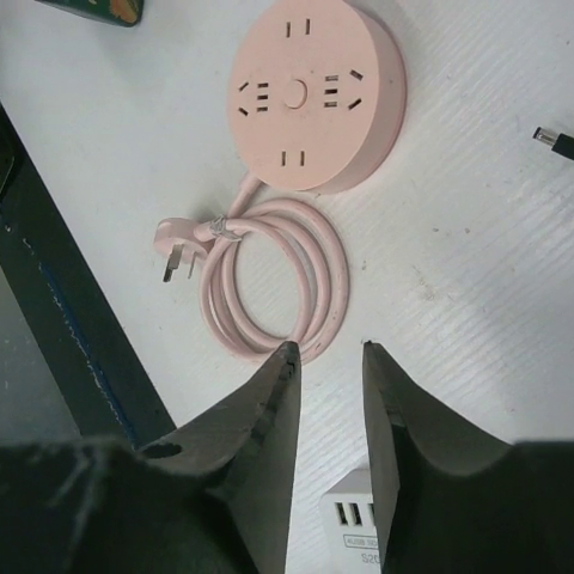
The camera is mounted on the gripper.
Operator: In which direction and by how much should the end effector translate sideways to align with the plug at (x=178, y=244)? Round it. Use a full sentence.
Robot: The side-to-side move that centers the gripper on the plug at (x=178, y=244) is 10 cm left.
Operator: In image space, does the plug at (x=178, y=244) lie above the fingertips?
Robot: Yes.
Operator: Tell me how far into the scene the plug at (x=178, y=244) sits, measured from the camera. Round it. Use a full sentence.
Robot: In camera coordinates, the plug at (x=178, y=244) has a depth of 33 cm.
